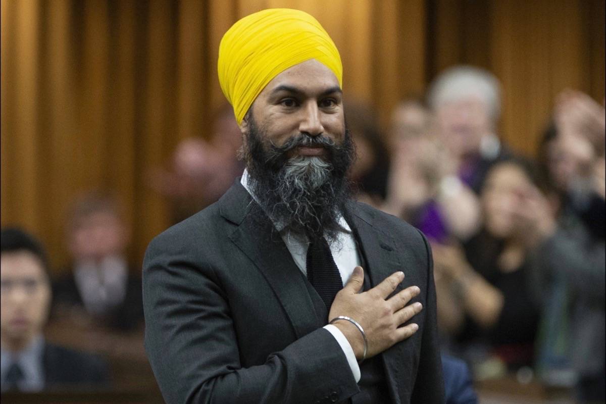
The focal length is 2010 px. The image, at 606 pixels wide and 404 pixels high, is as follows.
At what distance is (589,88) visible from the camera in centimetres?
1407

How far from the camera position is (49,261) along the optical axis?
42.7ft

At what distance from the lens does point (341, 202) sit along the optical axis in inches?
199

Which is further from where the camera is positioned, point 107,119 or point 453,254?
point 107,119

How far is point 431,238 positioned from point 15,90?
14.5 ft

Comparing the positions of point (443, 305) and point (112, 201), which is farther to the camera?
point (112, 201)

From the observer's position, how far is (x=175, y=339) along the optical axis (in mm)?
4527

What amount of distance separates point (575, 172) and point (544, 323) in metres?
0.71

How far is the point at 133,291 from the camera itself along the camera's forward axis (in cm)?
1230

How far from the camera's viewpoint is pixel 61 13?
12.9 metres

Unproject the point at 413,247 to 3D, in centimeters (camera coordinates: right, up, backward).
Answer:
(29, -12, -520)

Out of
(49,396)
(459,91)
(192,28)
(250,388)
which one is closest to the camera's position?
(250,388)

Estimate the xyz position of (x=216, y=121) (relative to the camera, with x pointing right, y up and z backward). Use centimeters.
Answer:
(-46, 42, -1062)

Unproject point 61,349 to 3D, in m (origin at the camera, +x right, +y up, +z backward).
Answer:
(-1.09, -0.66, -9.04)

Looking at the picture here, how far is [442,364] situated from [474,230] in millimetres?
3758

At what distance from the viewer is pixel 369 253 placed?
498 cm

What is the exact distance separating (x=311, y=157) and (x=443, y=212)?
15.7ft

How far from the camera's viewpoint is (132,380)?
1002cm

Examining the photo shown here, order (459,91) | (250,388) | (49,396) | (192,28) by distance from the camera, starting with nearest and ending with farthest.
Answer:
1. (250,388)
2. (49,396)
3. (459,91)
4. (192,28)

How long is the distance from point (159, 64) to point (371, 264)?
8727mm

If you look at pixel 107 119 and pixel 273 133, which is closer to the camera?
pixel 273 133

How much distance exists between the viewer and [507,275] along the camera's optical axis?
949 cm

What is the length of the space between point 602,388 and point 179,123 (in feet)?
18.9
